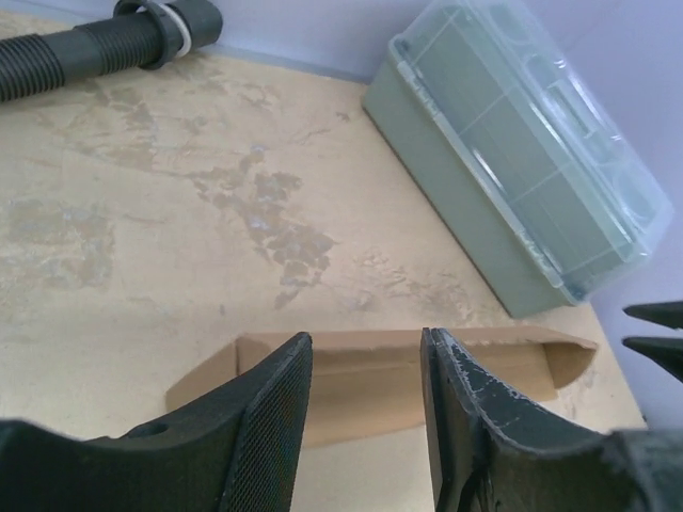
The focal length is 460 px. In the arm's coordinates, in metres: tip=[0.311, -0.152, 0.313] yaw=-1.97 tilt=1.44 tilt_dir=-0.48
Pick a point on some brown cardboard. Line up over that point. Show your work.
Brown cardboard: pixel (366, 373)
Spot straight below the gripper: (182, 462)
Gap right in the image ≈ 0.067 m
Gap up in the image ≈ 0.035 m
Image right, in the arm's axes = (cos(yaw), sin(yaw)) = (cos(-1.97), sin(-1.97)) = (-0.389, -0.921)
Image up, in the arm's axes = (-sin(yaw), cos(yaw)) = (0.921, -0.389)
Move = gap right × image right + gap up × image up = 0.067 × (-0.389, -0.921) + 0.035 × (0.921, -0.389) = (0.006, -0.075) m
New position = tip + move = (0.311, -0.152) + (0.006, -0.075) = (0.317, -0.227) m
Distance to move = √(0.006² + (-0.075)²) = 0.075 m
Already lined up (within 0.02 m)? 0.075 ≥ 0.02, so no
